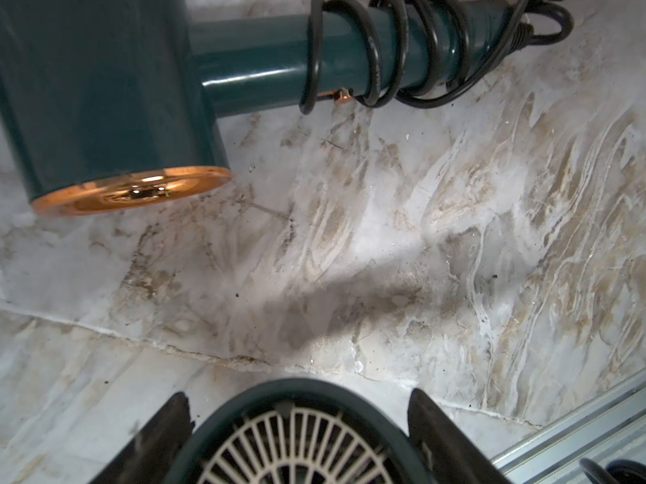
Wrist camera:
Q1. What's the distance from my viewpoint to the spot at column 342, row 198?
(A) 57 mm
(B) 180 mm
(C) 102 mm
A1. (B) 180 mm

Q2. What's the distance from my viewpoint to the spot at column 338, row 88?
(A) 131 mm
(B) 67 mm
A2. (A) 131 mm

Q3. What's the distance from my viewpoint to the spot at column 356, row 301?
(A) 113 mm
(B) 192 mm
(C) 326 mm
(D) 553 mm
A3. (B) 192 mm

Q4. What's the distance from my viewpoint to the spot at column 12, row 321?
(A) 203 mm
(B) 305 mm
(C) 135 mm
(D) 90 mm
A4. (C) 135 mm

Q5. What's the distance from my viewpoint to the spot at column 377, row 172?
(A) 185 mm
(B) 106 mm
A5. (A) 185 mm

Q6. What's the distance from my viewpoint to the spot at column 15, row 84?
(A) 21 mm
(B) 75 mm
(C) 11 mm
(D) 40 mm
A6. (B) 75 mm

